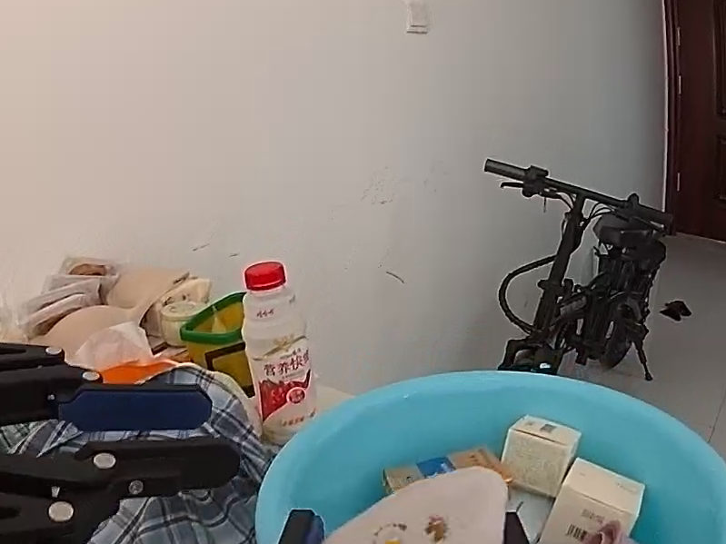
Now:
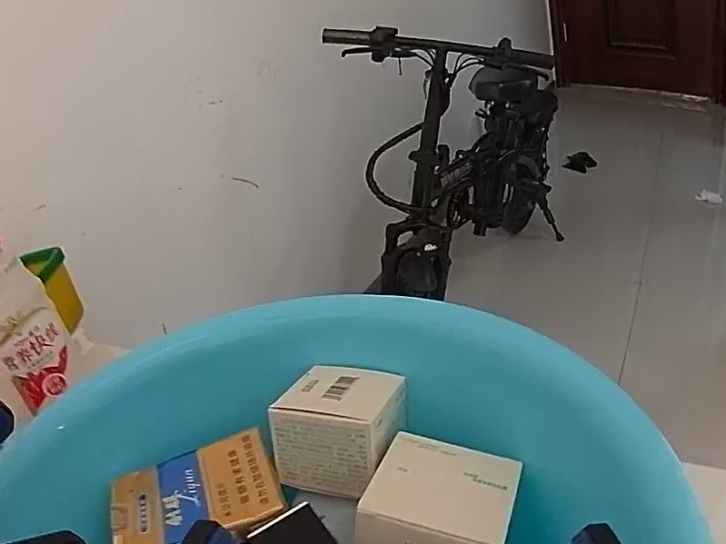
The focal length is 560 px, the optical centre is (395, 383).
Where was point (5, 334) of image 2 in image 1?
[276, 347]
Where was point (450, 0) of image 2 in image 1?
[584, 141]
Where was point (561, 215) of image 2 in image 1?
[652, 357]
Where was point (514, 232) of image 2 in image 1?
[609, 367]
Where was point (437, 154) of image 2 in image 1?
[562, 286]
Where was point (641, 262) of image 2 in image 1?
[718, 409]
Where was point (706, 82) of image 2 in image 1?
out of view
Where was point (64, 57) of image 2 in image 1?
[276, 133]
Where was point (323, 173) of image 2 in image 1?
[457, 283]
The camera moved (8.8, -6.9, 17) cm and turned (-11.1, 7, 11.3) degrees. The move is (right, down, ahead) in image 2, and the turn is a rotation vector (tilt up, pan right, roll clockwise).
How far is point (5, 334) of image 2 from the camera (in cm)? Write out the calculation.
Same point in image 1: (276, 347)
Lens distortion: too large to triangulate
Depth by eye ≈ 33.2 cm
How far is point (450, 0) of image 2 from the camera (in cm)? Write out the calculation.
Same point in image 1: (584, 141)
Lens distortion: too large to triangulate
Depth by eye ≈ 181.7 cm
